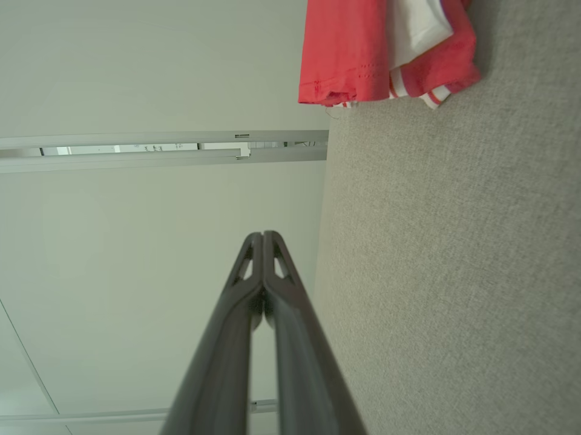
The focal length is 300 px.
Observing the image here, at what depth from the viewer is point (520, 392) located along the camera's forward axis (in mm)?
153

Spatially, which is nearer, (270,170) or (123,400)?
(270,170)

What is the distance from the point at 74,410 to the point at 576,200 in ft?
5.021

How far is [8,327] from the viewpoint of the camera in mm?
836

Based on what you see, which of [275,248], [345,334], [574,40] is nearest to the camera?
[275,248]

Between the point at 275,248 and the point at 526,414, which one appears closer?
the point at 275,248

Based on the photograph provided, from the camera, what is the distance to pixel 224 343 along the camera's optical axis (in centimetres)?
6.4

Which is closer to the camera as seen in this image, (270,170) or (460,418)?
(460,418)

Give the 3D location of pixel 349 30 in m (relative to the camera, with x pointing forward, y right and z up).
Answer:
(0.181, 0.035, 0.112)

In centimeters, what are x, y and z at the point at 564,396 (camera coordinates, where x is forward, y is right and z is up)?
(13.4, 11.7, -7.6)

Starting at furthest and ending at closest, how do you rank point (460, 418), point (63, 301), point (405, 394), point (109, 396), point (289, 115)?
point (109, 396) > point (63, 301) > point (289, 115) > point (405, 394) > point (460, 418)

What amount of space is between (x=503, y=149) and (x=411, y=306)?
125mm

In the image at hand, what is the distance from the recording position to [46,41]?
1.805 ft

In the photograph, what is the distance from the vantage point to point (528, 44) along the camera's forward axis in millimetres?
140

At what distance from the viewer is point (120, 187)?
0.717 meters

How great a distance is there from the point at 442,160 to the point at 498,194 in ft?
0.144

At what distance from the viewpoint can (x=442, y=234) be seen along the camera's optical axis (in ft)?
0.651

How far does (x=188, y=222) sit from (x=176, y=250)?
0.098 metres

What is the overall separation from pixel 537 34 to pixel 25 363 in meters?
1.425

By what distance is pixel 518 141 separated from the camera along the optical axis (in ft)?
0.487

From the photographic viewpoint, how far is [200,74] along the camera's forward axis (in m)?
0.648

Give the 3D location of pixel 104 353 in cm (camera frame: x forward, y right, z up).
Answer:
(94.9, -64.0, -47.2)

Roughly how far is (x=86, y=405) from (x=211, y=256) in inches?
33.57
